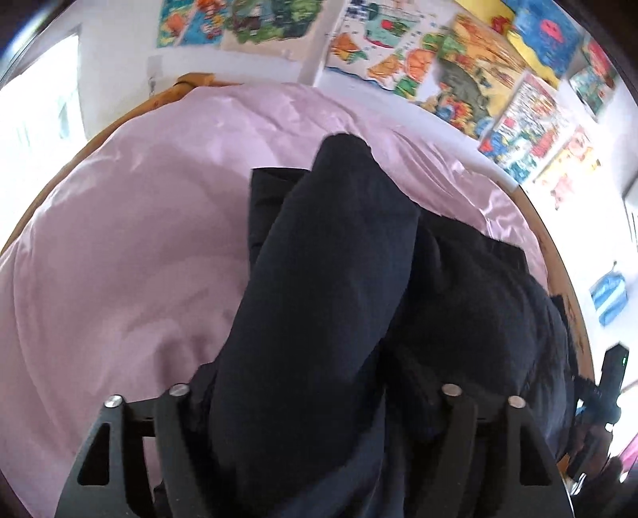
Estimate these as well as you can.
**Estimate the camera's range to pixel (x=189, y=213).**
approximately 200 millimetres

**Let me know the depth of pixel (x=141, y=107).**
approximately 343 millimetres

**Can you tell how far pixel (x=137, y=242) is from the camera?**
approximately 164 millimetres

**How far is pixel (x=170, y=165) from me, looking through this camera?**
approximately 211 millimetres

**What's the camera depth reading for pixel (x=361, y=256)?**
approximately 99 millimetres

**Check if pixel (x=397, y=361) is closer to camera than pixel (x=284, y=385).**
no

